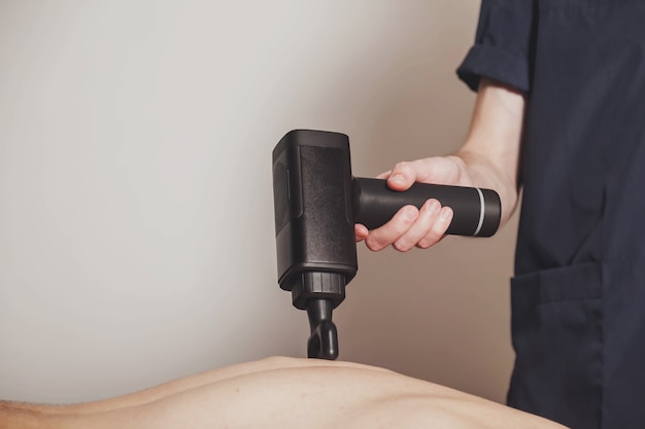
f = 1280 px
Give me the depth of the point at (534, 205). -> Estimated at 1.42 metres.
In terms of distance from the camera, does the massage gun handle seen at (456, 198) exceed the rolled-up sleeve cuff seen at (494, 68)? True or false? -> false
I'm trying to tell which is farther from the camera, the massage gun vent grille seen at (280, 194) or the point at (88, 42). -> The more distant is the point at (88, 42).
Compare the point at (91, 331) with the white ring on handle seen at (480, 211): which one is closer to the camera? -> The white ring on handle seen at (480, 211), by the look of it.
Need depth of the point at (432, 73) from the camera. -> Depth: 1.87 metres.
